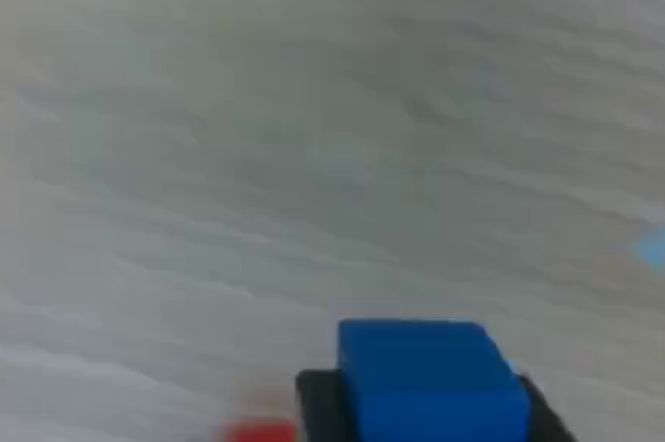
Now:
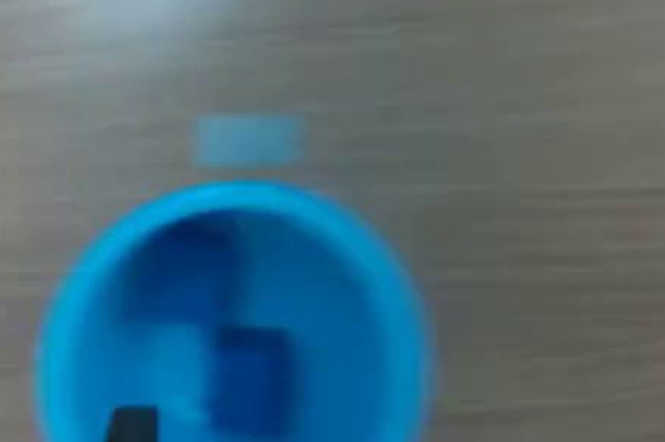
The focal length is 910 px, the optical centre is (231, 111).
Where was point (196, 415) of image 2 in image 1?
out of view
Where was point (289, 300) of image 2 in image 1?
out of view
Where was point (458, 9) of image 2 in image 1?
out of view
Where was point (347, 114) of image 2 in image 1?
out of view
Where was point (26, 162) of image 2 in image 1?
out of view
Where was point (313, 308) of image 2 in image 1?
out of view
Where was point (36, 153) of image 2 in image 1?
out of view
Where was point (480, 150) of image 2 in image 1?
out of view
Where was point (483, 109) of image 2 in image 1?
out of view
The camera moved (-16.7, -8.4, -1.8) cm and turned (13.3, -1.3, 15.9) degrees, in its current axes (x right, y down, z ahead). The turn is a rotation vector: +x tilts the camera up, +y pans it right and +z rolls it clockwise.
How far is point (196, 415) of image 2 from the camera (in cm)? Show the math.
In image 1: out of view, so can't triangulate
Depth by eye ~ 30.6 cm
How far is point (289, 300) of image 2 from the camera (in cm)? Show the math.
In image 1: out of view, so can't triangulate
Depth by eye ~ 30.5 cm
